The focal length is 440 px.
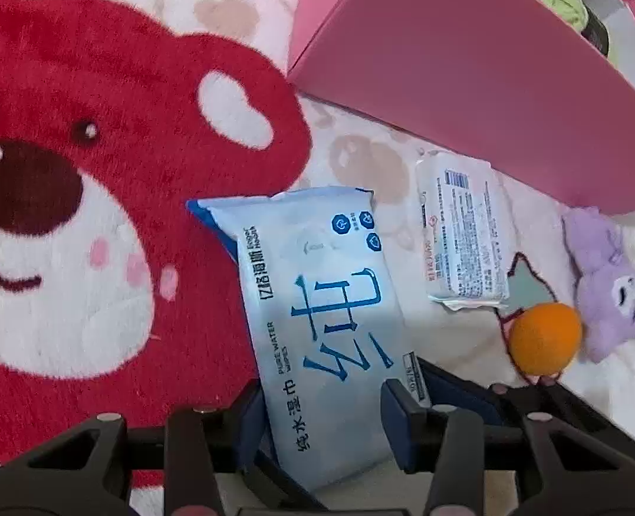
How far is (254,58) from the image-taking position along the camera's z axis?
0.656 feet

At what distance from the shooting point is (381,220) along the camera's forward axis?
0.212 metres

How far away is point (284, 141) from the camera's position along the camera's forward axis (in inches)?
7.74

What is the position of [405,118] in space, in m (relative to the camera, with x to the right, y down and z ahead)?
(0.045, -0.073, 0.220)

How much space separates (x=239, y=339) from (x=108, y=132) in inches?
3.85

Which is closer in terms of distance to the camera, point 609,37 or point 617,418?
point 617,418

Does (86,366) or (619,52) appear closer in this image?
(86,366)

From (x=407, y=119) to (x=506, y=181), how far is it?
87 millimetres

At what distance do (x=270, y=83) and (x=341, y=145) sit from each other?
0.046 metres

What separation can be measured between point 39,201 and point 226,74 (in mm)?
101

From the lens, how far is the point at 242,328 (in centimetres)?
16.5

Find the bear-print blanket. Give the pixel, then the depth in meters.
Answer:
(22, 218), 0.135 meters

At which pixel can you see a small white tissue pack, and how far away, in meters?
(464, 236), 0.209 meters

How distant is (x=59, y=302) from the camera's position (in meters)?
0.136

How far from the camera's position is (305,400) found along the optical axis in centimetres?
14.1

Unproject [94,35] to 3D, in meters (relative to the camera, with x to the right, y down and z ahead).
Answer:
(-0.102, -0.103, 0.165)

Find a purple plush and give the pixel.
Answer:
[606, 283]

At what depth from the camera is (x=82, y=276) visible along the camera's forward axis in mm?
142

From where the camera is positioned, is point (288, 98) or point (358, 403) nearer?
point (358, 403)

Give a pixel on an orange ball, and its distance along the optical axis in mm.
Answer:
(547, 336), 208 mm

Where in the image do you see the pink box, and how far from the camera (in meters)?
(464, 71), 0.177 meters

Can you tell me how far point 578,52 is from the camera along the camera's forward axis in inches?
5.82
